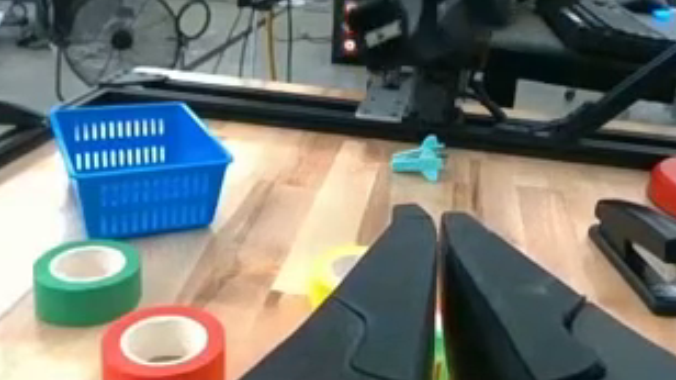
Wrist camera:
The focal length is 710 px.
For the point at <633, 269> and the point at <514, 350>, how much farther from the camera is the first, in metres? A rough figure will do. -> about 0.42 m
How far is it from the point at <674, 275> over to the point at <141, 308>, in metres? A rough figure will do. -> about 0.35 m
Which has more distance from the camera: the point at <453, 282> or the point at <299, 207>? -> the point at <299, 207>
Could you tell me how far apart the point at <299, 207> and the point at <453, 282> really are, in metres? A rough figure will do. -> about 0.46 m
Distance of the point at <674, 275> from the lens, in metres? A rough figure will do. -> about 0.48 m
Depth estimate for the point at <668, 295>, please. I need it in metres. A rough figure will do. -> about 0.45 m
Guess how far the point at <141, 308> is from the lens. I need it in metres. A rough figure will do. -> about 0.43 m
